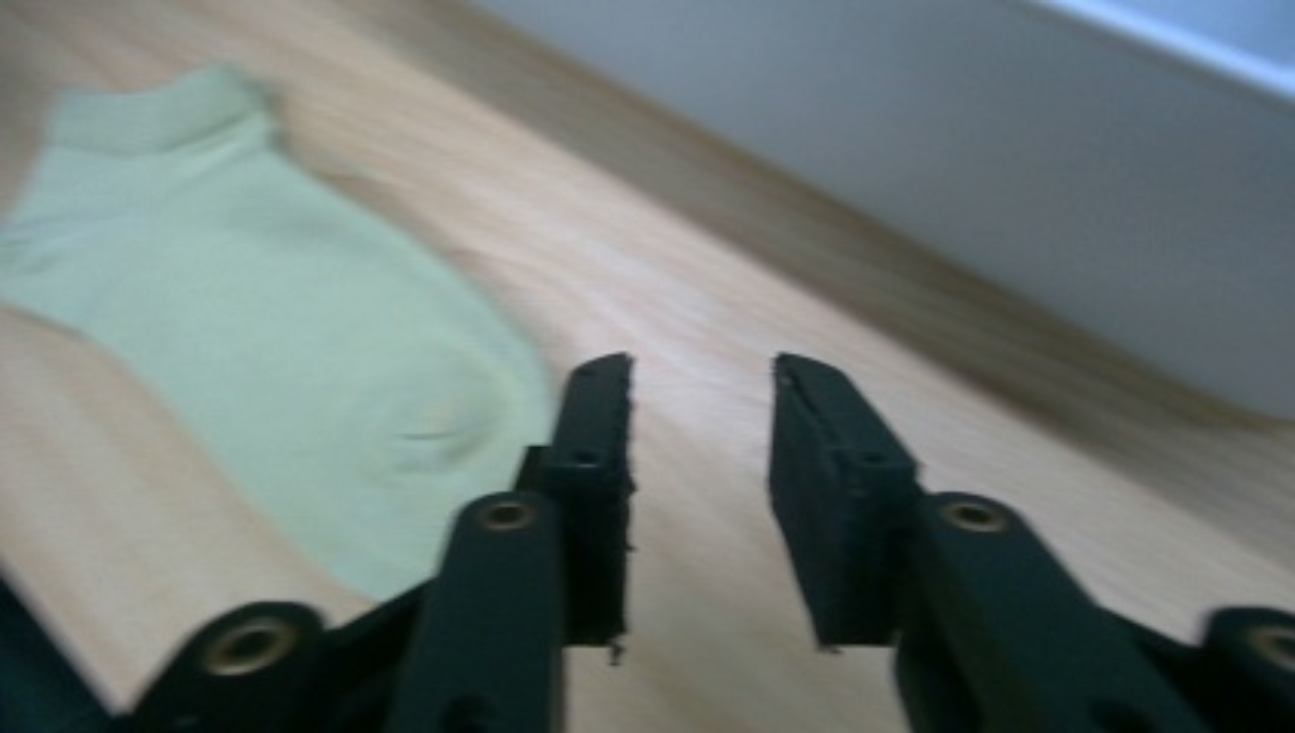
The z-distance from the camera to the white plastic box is 97 mm.
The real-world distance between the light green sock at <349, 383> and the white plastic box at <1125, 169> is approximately 169 mm.
